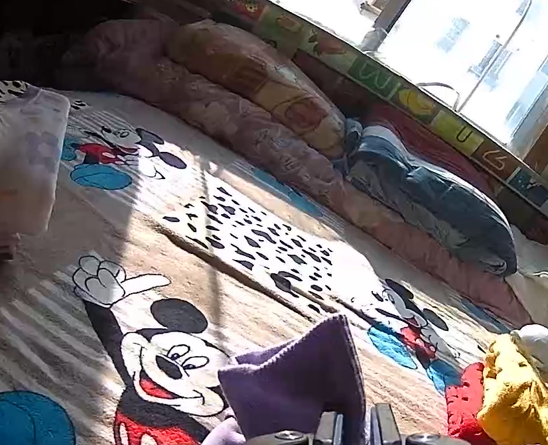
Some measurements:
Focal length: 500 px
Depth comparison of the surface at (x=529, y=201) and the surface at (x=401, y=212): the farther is the surface at (x=529, y=201).
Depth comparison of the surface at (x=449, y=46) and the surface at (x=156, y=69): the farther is the surface at (x=449, y=46).
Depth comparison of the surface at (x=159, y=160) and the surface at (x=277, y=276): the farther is the surface at (x=159, y=160).
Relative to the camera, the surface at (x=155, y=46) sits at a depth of 1.33 meters.
